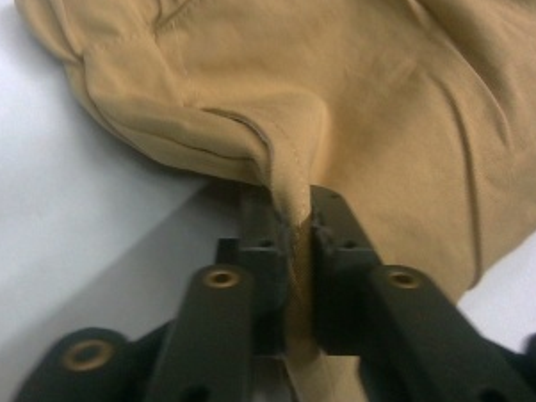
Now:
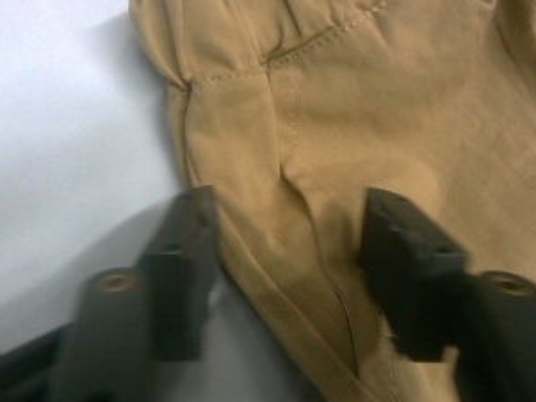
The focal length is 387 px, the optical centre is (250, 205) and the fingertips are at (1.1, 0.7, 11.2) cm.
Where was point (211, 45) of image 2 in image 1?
[93, 18]
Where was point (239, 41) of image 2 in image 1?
[119, 10]
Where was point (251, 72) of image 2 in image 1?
[135, 33]
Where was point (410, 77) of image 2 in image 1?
[282, 18]
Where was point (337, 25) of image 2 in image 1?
out of view
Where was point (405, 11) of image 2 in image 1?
out of view
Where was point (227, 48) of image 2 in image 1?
[108, 18]
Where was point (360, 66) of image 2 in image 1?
[234, 15]
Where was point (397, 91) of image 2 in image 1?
[274, 32]
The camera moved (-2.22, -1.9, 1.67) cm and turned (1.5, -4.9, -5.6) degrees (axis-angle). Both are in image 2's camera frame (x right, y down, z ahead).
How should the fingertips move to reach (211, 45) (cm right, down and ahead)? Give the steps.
Same point in image 1: (93, 18)
Lens distortion: small
Corrected for the turn = (93, 18) rotated by (-1.5, 4.9, 5.6) degrees = (149, 23)
Disparity in x = 149 - 211 = -62 px
Pixels from centre = 149 - 250 = -101 px
Depth = (focal length · move right - pixels from centre · move ahead) / disparity = (387 · (-2.22) - (-101) · 1.67) / (-62) = (-859.14 - (-168.67)) / (-62) = -690.47 / (-62) = 11.1 cm
Right of the camera = (x - centre x) · depth / focal length = (211 - 250) · 11.1 / 387 = -1.1 cm
Down from the camera = (y - centre y) · depth / focal length = (45 - 205) · 11.1 / 387 = -4.6 cm
Offset = (right, down, depth) - fingertips = (-1.1, -4.6, 11.1) - (1.1, 0.7, 11.2) = (-2.2, -5.3, -0.1) cm
Between the fingers? no
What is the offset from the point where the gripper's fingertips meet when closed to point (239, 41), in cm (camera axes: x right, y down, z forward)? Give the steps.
Same point in image 1: (119, 10)
Lens distortion: small
Corrected for the turn = (119, 10) rotated by (-1.5, 4.9, 5.6) degrees = (175, 17)
Disparity in x = 175 - 239 = -64 px
Pixels from centre = 175 - 250 = -75 px
Depth = (focal length · move right - pixels from centre · move ahead) / disparity = (387 · (-2.22) - (-75) · 1.67) / (-64) = (-859.14 - (-125.25)) / (-64) = -733.89 / (-64) = 11.5 cm
Right of the camera = (x - centre x) · depth / focal length = (239 - 250) · 11.5 / 387 = -0.3 cm
Down from the camera = (y - centre y) · depth / focal length = (41 - 205) · 11.5 / 387 = -4.9 cm
Offset = (right, down, depth) - fingertips = (-0.3, -4.9, 11.5) - (1.1, 0.7, 11.2) = (-1.4, -5.6, 0.3) cm
Between the fingers? no
